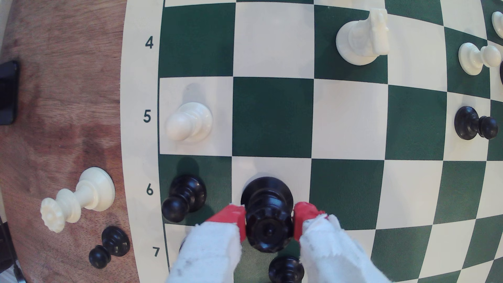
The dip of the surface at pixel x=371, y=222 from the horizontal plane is 0°.
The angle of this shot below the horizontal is 81°.
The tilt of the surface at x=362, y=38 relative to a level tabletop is 75°.
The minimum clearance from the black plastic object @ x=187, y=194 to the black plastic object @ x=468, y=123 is 13.1 centimeters.
